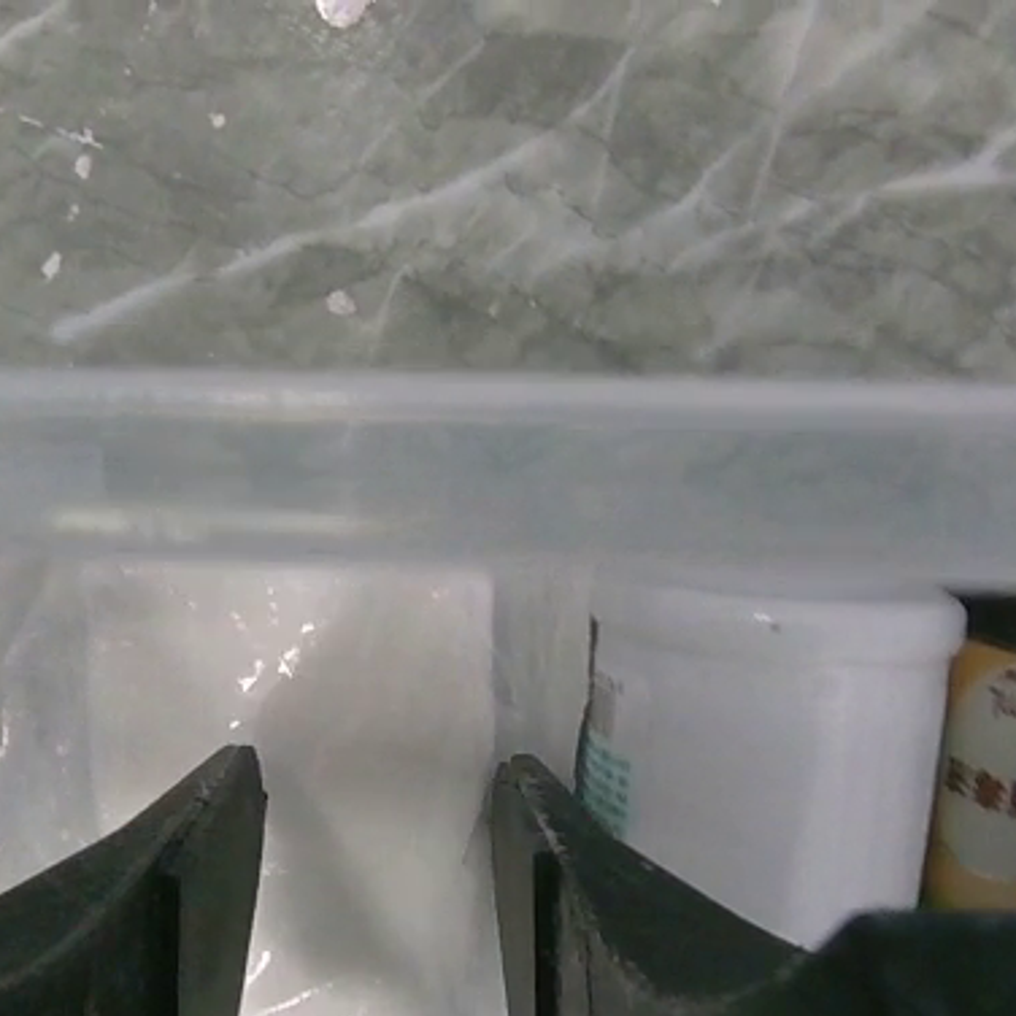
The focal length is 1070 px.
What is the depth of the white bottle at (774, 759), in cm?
13.1
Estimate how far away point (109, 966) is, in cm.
7.4
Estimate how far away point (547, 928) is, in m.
0.09
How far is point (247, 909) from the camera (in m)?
0.14
